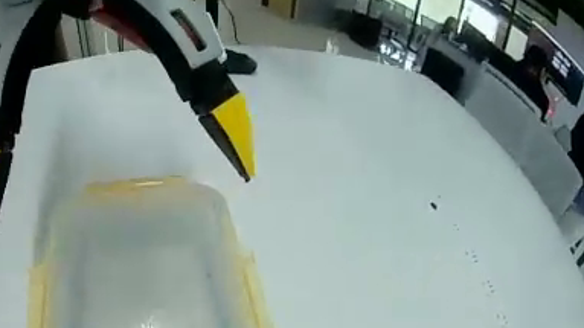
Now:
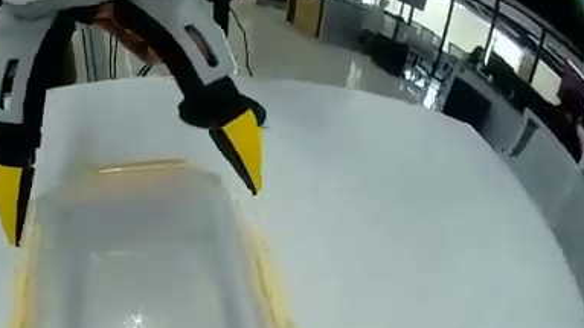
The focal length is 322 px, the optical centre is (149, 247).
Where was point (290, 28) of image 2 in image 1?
[266, 11]
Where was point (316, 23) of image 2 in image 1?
[290, 5]
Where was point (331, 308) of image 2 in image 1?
[318, 152]
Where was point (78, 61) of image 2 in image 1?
[73, 53]
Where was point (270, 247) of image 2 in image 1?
[274, 125]
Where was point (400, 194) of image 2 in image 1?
[358, 106]
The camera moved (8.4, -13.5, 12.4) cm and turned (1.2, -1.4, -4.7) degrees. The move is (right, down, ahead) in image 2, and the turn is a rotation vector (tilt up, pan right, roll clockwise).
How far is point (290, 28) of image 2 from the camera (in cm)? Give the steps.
In image 1: (266, 11)
Lens distortion: too large to triangulate
Depth by eye ≈ 364.6 cm
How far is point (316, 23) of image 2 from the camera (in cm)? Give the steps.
In image 1: (290, 5)
Lens distortion: too large to triangulate
Depth by eye ≈ 323.3 cm
